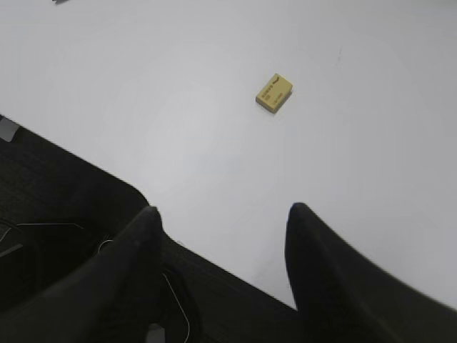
Give the depth of the eraser relative to the camera. Round it. Answer: 0.33 metres
What is the longest dimension of the eraser? Round it. Answer: 0.03 metres
